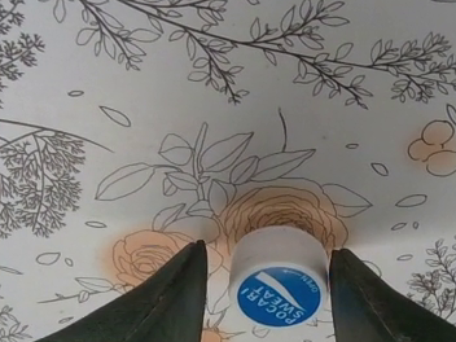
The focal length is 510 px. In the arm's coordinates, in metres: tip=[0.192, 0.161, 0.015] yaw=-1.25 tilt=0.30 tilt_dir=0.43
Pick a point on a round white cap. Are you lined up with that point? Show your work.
Round white cap: at (280, 294)
Going straight down, the gripper lands at: (267, 256)
Offset right in the picture ≈ 0.003 m
Offset up in the picture ≈ -0.002 m
Picture right, in the arm's axes = (cos(yaw), sin(yaw)) = (cos(-1.25), sin(-1.25)) = (0.315, -0.949)
Picture up, in the arm's axes = (-sin(yaw), cos(yaw)) = (0.949, 0.315)
Move = offset right × picture right + offset up × picture up = 0.003 × (0.315, -0.949) + (-0.002) × (0.949, 0.315) = (-0.001, -0.003) m
New position = tip + move = (0.192, 0.161) + (-0.001, -0.003) = (0.191, 0.158) m
Length of the move = √((-0.001)² + (-0.003)²) = 0.003 m
Lined up (within 0.02 m)? 0.003 < 0.02, so yes
